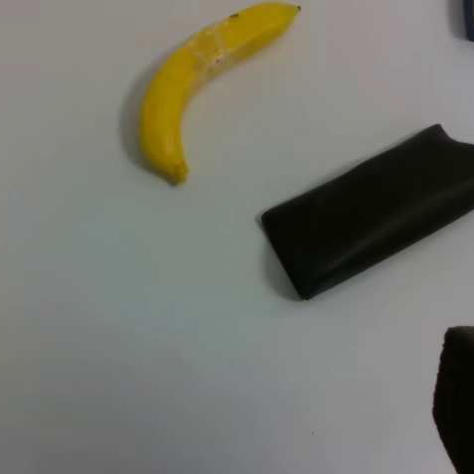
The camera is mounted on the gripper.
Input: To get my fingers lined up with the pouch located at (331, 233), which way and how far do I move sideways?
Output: 107 millimeters right
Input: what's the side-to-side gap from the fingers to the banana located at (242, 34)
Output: 57 millimeters right
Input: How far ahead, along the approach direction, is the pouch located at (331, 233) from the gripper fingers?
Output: About 271 millimeters
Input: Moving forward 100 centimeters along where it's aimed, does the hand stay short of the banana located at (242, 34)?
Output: No
